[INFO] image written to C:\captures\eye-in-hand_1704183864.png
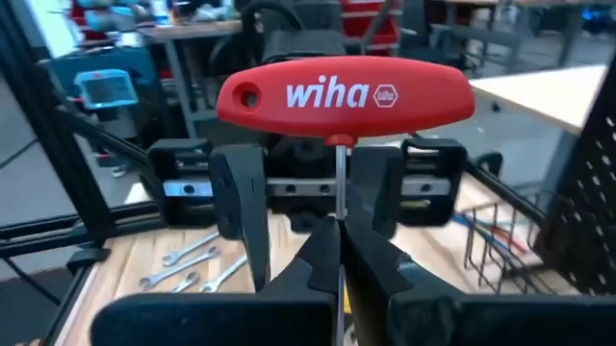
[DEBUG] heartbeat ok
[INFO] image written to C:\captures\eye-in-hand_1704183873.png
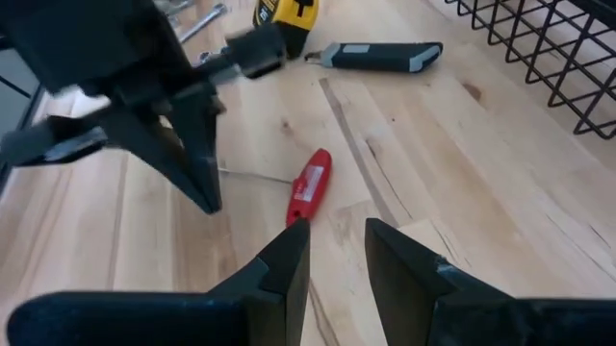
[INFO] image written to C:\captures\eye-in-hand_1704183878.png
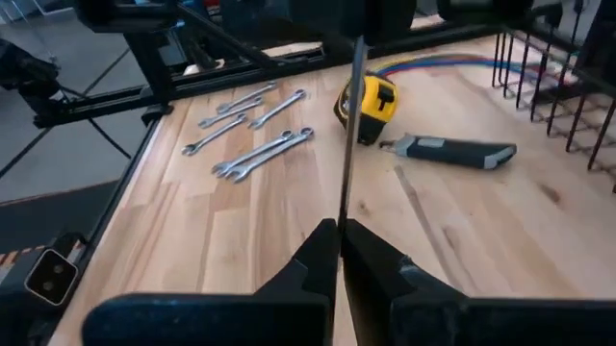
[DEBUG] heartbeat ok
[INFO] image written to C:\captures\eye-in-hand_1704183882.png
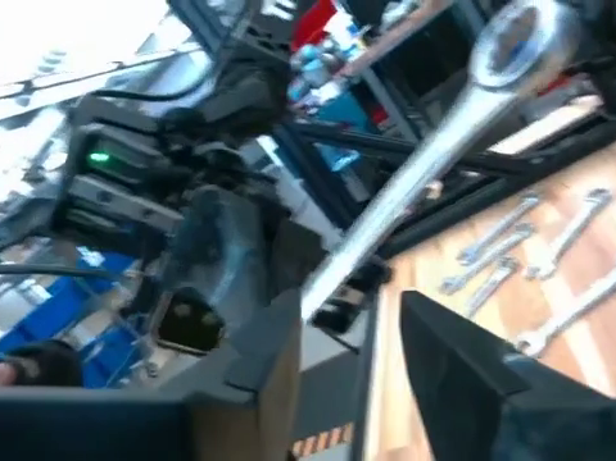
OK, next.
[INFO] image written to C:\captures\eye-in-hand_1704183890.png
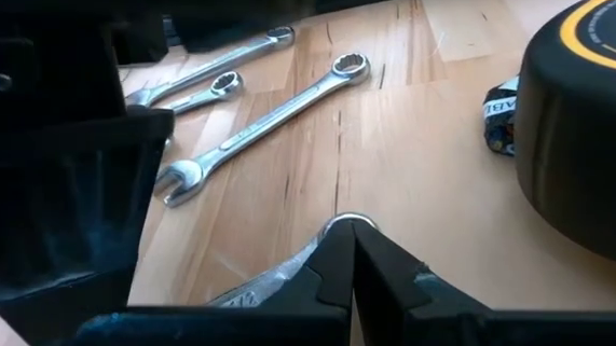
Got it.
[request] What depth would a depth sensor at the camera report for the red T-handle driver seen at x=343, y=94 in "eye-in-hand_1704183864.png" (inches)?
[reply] 3.6 inches
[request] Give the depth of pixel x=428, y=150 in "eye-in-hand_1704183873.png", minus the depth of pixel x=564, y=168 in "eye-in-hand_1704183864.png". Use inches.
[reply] -4.0 inches
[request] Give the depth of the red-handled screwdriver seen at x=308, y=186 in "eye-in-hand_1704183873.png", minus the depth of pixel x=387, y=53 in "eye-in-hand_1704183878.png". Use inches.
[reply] -14.4 inches
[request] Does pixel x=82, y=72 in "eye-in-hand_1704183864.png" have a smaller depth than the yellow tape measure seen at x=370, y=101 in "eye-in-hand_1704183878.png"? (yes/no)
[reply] No
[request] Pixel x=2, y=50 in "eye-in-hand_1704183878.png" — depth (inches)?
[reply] 20.8 inches
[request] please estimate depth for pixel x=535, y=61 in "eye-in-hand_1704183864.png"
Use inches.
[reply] 134.0 inches
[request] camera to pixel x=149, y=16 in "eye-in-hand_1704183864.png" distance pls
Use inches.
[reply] 82.7 inches
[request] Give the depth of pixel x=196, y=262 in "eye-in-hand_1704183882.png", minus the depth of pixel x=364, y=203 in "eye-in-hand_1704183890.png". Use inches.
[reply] 1.8 inches
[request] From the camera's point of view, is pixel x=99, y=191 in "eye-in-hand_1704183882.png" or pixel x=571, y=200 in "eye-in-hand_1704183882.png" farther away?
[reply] Pixel x=571, y=200 in "eye-in-hand_1704183882.png"
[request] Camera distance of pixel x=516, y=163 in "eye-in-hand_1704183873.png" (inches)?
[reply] 10.0 inches
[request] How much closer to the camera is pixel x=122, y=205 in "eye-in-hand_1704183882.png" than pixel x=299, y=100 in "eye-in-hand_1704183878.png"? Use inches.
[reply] 13.8 inches
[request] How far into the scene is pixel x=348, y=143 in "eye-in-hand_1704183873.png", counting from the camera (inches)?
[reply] 11.6 inches
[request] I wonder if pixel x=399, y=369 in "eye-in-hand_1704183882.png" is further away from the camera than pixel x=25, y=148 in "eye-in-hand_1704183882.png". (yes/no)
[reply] No
